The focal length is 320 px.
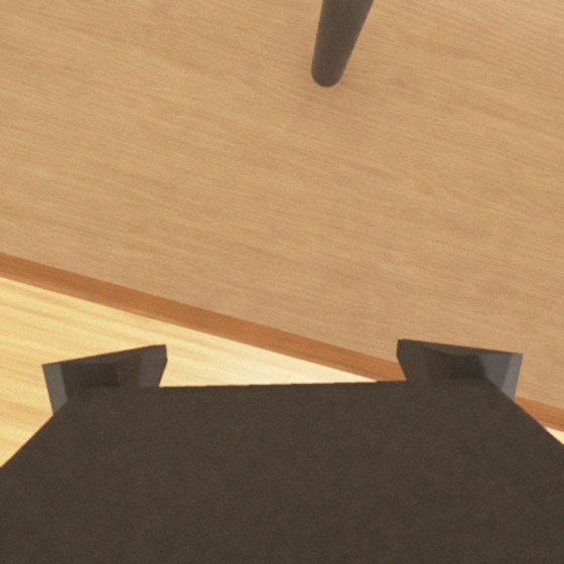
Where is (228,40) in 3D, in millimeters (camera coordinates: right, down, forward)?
(-144, -647, 866)

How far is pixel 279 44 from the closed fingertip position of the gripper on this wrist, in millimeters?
977

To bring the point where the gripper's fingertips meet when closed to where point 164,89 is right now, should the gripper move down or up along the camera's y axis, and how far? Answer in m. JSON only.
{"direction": "up", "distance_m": 0.567}

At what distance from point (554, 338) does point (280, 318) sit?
34.93 inches

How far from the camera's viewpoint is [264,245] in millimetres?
988

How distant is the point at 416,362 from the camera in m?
0.13

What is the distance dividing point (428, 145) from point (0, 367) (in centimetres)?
103.2

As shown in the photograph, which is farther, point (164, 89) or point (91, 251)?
point (91, 251)

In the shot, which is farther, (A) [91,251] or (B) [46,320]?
(A) [91,251]

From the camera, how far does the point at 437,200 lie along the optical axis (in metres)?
0.95

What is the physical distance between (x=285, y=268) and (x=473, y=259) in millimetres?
577

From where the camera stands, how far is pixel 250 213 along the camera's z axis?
38.05 inches

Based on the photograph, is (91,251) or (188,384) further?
(91,251)

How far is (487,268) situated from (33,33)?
4.757 ft

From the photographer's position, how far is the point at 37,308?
6.37 inches

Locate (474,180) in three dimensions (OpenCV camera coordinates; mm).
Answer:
(560, -294, 937)

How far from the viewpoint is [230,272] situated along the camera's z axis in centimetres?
100.8

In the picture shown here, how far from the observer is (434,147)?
918 mm

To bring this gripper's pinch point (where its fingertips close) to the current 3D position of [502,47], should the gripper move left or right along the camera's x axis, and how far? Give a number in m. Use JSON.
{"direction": "right", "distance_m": 0.586}

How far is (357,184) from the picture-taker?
944 mm

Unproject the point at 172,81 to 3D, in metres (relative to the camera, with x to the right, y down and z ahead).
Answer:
(-0.301, -0.554, 0.889)

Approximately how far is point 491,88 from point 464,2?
22.4 cm

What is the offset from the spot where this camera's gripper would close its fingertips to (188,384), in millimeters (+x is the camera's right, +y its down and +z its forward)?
(-50, 21, 16)

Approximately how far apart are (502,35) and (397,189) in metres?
0.46

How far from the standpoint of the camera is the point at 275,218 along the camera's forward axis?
0.97 metres
